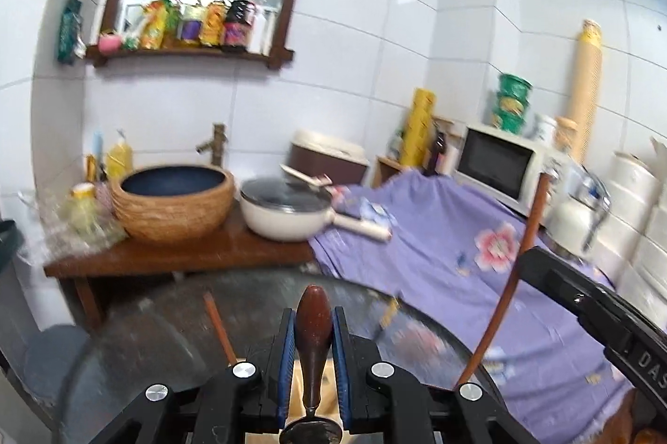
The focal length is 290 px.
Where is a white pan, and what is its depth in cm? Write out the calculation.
Location: (280, 210)
Endpoints: (240, 203), (383, 226)
Apparent size = √((383 − 240)² + (226 − 203)²) = 145 px
Real size ≈ 41.5 cm
Depth = focal length × real size ÷ apparent size = 290 × 41.5 ÷ 145 = 83.0 cm
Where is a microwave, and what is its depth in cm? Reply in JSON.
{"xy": [502, 163], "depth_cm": 83.0}
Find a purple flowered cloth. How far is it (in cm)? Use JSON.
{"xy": [447, 258], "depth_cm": 84.4}
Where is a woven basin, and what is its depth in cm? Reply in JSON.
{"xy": [170, 203], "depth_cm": 63.5}
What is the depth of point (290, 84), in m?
1.006
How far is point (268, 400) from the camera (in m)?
0.071
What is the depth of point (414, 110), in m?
1.102
